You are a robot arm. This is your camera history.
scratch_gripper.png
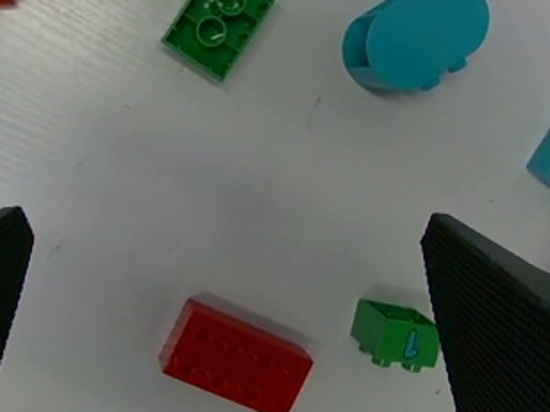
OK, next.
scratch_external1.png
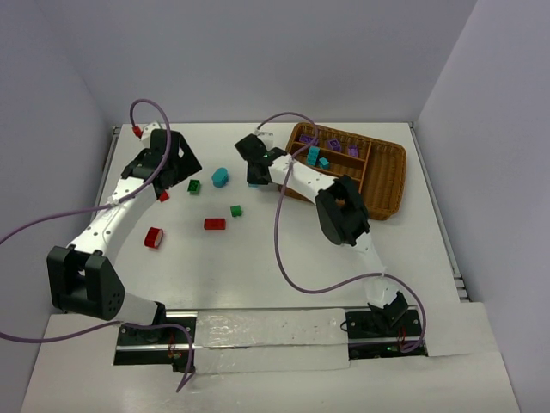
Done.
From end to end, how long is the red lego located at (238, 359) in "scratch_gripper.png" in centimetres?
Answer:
6.6 cm, roughly.
